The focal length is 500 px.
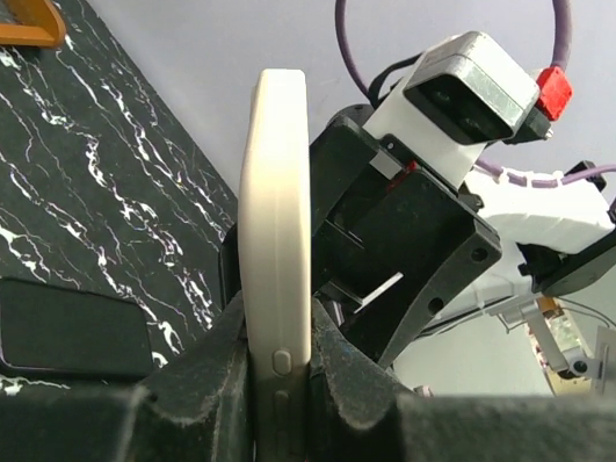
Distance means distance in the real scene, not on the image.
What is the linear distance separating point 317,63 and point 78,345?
1.712ft

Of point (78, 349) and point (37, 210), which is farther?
point (37, 210)

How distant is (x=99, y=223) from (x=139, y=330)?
11.8 cm

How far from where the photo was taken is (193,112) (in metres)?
0.78

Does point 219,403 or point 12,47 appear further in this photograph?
point 12,47

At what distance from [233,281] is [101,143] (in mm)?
386

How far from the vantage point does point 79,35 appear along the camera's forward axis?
62.2cm

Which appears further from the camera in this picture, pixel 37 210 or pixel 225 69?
pixel 225 69

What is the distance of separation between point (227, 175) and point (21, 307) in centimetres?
47.7

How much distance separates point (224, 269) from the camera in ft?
0.87

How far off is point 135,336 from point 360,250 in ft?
0.94

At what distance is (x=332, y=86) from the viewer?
75.6 cm

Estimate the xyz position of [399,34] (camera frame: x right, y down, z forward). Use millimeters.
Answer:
(128, -277, 714)

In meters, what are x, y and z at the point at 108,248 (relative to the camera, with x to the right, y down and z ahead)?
(-0.200, 0.018, 0.494)

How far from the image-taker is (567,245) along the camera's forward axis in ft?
1.57

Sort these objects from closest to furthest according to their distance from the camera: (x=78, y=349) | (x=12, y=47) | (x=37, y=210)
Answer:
(x=78, y=349) → (x=37, y=210) → (x=12, y=47)

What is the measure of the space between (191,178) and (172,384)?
2.149 ft

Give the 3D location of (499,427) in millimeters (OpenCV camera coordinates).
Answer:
(13, 13, 33)

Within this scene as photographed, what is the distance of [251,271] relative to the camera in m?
0.09

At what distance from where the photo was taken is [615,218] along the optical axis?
472 millimetres

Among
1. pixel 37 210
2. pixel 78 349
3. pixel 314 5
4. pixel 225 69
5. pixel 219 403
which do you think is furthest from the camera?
pixel 225 69

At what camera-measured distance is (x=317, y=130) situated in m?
0.79

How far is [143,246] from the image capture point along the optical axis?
0.54 meters
